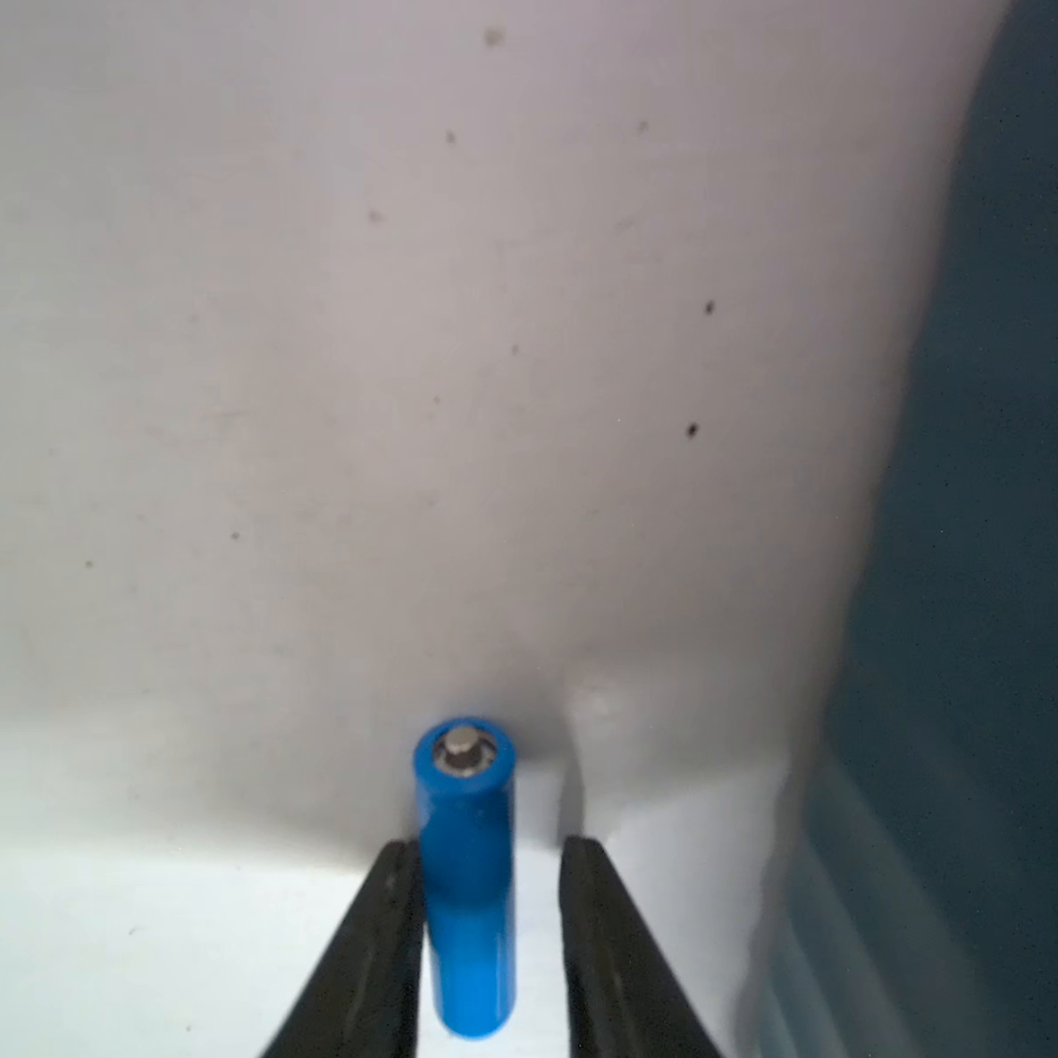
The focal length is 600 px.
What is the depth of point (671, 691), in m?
0.088
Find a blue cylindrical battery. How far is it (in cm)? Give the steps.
Position in the image: (462, 765)
Edges: (424, 877), (512, 877)
Apparent size = 512 − 424 = 88 px
Actual size ≈ 1.3 cm
Depth = focal length × actual size ÷ apparent size = 600 × 1.3 ÷ 88 = 8.9 cm
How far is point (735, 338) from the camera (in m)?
0.069
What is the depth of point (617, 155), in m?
0.061
